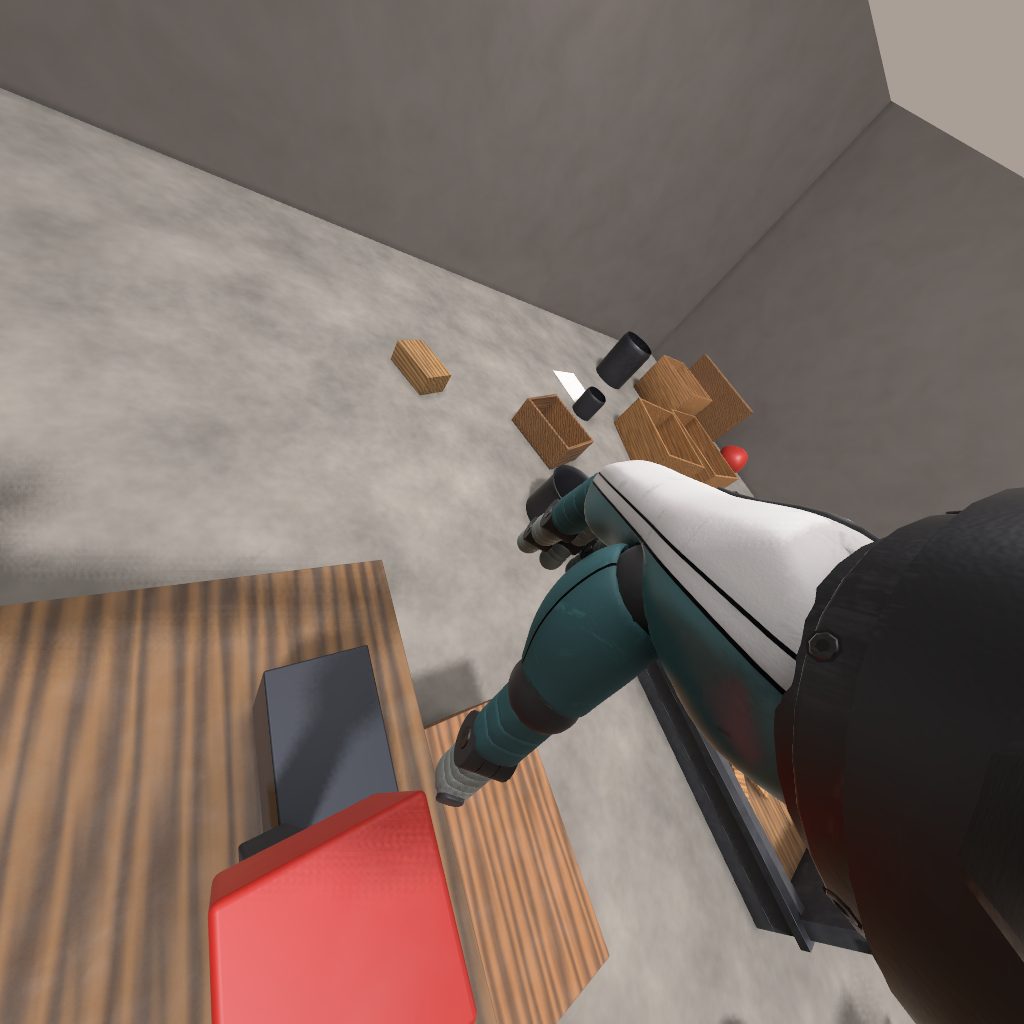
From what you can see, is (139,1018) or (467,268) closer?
(139,1018)

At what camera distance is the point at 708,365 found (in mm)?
4136

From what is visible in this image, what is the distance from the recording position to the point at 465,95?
2270 millimetres

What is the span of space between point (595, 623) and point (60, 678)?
0.582m

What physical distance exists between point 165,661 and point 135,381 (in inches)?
56.66

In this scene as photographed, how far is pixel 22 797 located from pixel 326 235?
305.6 centimetres

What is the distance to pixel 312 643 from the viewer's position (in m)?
0.519

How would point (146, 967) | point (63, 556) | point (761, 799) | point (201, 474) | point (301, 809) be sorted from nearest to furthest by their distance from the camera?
1. point (301, 809)
2. point (146, 967)
3. point (63, 556)
4. point (201, 474)
5. point (761, 799)

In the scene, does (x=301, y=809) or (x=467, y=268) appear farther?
(x=467, y=268)

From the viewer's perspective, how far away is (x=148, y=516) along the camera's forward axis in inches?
44.88

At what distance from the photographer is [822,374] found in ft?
12.095

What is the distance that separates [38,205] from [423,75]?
1971 millimetres

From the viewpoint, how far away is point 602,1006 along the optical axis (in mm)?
1089

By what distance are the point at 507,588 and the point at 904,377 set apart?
4.037 metres

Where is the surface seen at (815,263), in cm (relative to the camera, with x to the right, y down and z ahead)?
(297.0, -243.2, 369.3)

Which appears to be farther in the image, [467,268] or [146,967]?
[467,268]

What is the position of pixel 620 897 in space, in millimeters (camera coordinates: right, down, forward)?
(365, 1297, 1270)

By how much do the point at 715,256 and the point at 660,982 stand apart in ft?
17.620

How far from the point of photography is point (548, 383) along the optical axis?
301.1cm

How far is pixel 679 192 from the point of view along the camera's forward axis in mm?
3278

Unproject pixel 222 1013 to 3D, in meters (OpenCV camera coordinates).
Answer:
(-0.059, 0.102, 0.076)

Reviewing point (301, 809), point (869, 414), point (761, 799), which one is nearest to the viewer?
point (301, 809)

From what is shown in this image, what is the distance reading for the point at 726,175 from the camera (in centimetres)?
329.9
